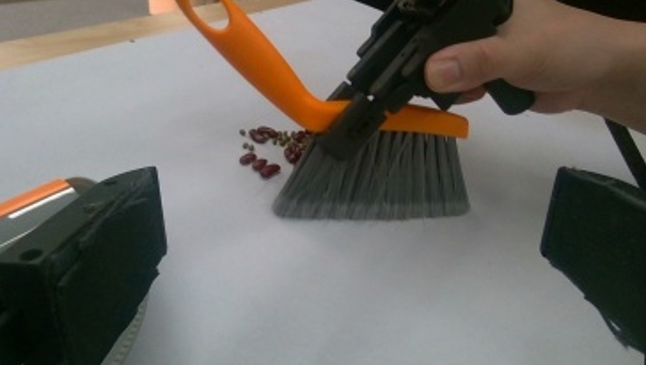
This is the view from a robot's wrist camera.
(1) I wonder if the surface at (499, 195) is further away from the camera than the surface at (100, 284).
A. Yes B. No
Solution: A
(2) I wonder if the surface at (130, 133) is further away from the camera than the surface at (158, 87).
A. Yes B. No
Solution: B
(3) I wonder if the surface at (563, 348) is further away from the camera than the surface at (469, 186).
A. Yes B. No
Solution: B
(4) How far is the surface at (130, 133) away from the surface at (7, 232)?
A. 4 inches B. 6 inches
Solution: A
(5) depth from camera for the surface at (7, 232)
A. 4 inches B. 8 inches
Solution: B
